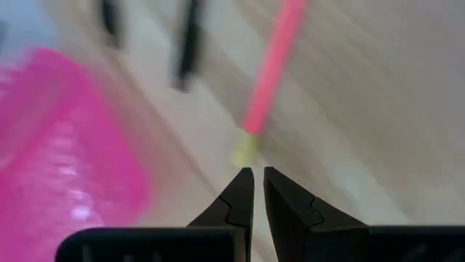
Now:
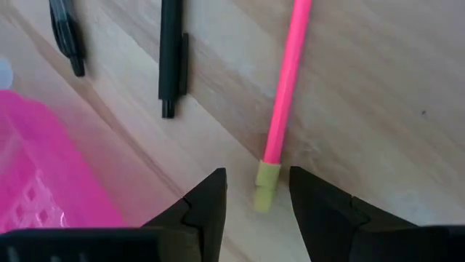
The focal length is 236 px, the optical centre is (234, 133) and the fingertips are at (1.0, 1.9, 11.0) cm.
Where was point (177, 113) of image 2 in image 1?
[186, 87]
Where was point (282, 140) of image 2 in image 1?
[262, 119]
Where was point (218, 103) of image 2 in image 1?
[219, 85]
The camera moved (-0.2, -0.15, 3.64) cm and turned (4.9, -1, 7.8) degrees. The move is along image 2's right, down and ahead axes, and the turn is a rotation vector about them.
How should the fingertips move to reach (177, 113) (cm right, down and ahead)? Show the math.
In image 1: (186, 87)
Lens distortion: small
With the camera's turn undone = (186, 87) rotated by (-4.9, 1, -7.8) degrees = (186, 114)
Disparity in x = 186 - 177 = 9 px, too small to triangulate
Depth ≈ 11.8 cm
Right of the camera = (x - centre x) * depth / focal length = (177 - 234) * 11.8 / 236 = -2.9 cm
Down from the camera = (y - centre y) * depth / focal length = (113 - 133) * 11.8 / 236 = -1.0 cm
Offset = (right, down, depth) - fingertips = (-2.9, -1.0, 11.8) - (1.0, 1.9, 11.0) = (-3.9, -2.9, 0.8) cm
Is that point where the fingertips would close? no
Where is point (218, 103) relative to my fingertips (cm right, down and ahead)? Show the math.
In image 1: (219, 85)
Lens distortion: small
With the camera's turn undone = (219, 85) rotated by (-4.9, 1, -7.8) degrees = (218, 108)
Disparity in y = 108 - 103 = 5 px, too small to triangulate
Depth ≈ 11.3 cm
Right of the camera = (x - centre x) * depth / focal length = (218 - 234) * 11.3 / 236 = -0.8 cm
Down from the camera = (y - centre y) * depth / focal length = (103 - 133) * 11.3 / 236 = -1.4 cm
Offset = (right, down, depth) - fingertips = (-0.8, -1.4, 11.3) - (1.0, 1.9, 11.0) = (-1.8, -3.3, 0.3) cm
Is that point where the fingertips would close? no
